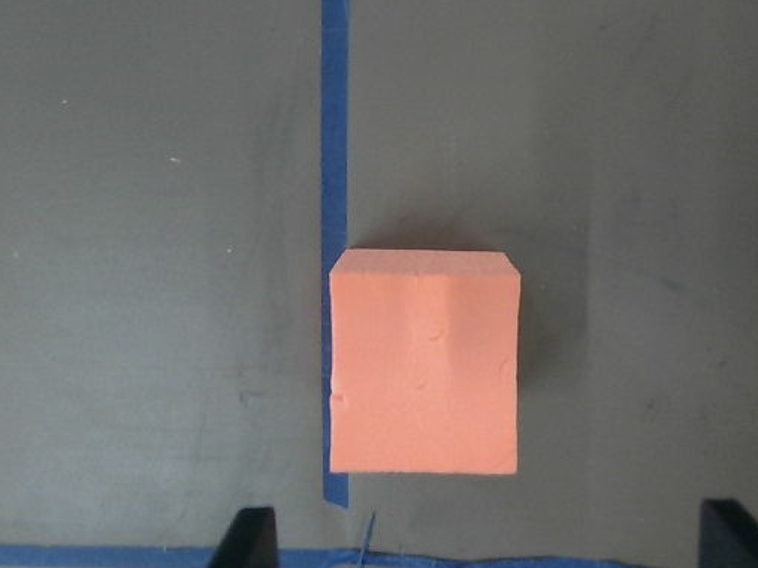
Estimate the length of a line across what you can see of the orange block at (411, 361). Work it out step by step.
True size ≈ 5.5 cm
Opposite edges: (332, 361), (516, 361)
Size in pixels = 516 - 332 = 184 px
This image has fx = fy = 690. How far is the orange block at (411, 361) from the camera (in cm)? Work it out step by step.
Depth = focal length * true size / size in pixels = 690 * 5.5 / 184 = 20.6 cm
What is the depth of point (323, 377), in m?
0.272
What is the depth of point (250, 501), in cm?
27.9
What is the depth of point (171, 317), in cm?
26.8
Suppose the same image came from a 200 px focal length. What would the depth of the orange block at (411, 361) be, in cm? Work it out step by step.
Depth = focal length * true size / size in pixels = 200 * 5.5 / 184 = 6.0 cm
